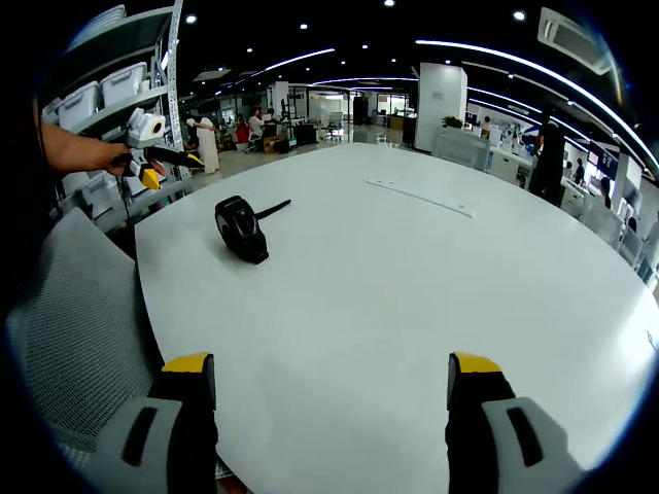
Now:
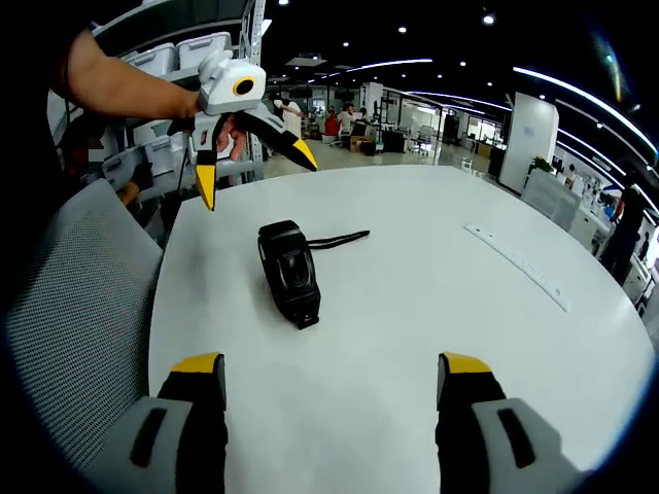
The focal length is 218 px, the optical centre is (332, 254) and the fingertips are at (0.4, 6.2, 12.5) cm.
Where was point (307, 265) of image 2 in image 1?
[252, 218]
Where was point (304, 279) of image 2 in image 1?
[252, 227]
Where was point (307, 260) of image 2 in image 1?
[252, 215]
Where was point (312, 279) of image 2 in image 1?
[257, 228]
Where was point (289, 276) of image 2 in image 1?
[243, 224]
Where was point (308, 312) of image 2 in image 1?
[260, 247]
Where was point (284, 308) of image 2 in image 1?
[243, 251]
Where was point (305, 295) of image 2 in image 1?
[255, 236]
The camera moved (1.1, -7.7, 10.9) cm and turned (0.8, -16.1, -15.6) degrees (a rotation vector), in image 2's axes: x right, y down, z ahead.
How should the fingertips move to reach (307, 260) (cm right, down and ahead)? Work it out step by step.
Match in image 1: (252, 215)
Lens distortion: too large to triangulate
Estimated depth ≈ 20.2 cm
Right of the camera = (x - centre x) × depth / focal length = (307 - 332) × 20.2 / 218 = -2.3 cm
Down from the camera = (y - centre y) × depth / focal length = (260 - 254) × 20.2 / 218 = 0.6 cm
From the fingertips = (right, down, depth) - fingertips = (-2.3, 0.6, 20.2) - (0.4, 6.2, 12.5) = (-2.7, -5.6, 7.7) cm
Between the fingers? no
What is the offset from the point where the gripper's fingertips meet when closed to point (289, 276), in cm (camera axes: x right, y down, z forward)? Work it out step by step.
Match in image 1: (243, 224)
Lens distortion: too large to triangulate
Estimated depth ≈ 19.5 cm
Right of the camera = (x - centre x) × depth / focal length = (289 - 332) × 19.5 / 218 = -3.8 cm
Down from the camera = (y - centre y) × depth / focal length = (276 - 254) × 19.5 / 218 = 2.0 cm
From the fingertips = (right, down, depth) - fingertips = (-3.8, 2.0, 19.5) - (0.4, 6.2, 12.5) = (-4.2, -4.2, 7.0) cm
Between the fingers? no
